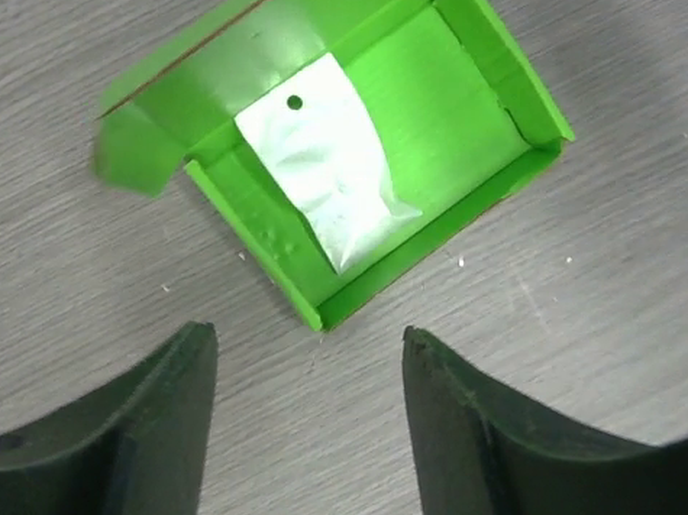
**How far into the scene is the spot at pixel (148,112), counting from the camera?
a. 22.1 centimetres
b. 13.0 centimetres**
b

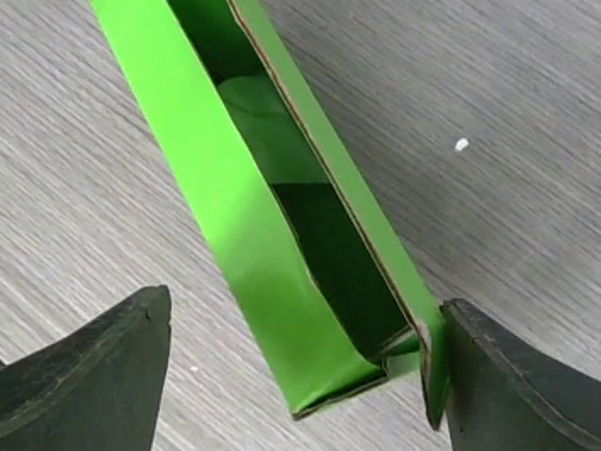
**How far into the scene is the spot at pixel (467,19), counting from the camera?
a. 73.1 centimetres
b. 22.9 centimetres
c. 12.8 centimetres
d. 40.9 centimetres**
b

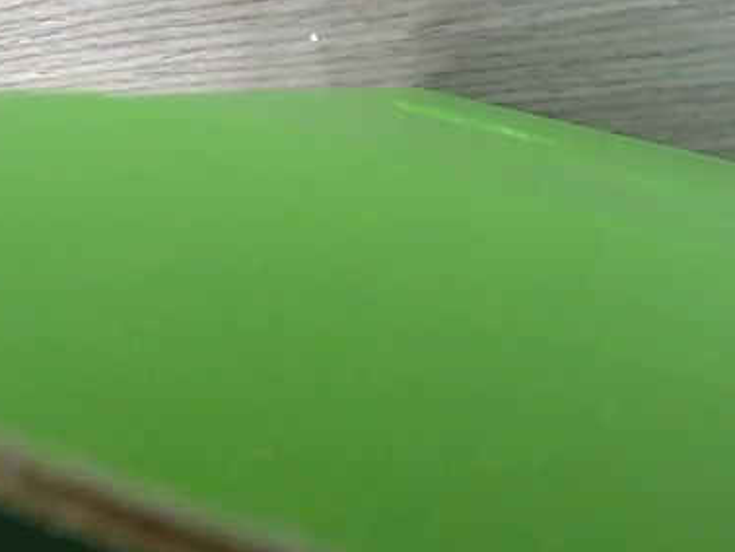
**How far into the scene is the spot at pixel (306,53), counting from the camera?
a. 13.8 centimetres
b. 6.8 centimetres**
a

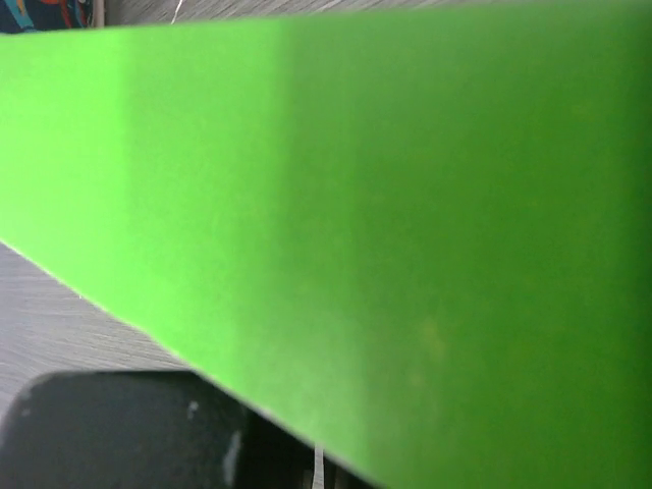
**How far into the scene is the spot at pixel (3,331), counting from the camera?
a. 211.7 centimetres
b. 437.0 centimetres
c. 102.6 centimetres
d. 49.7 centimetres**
d

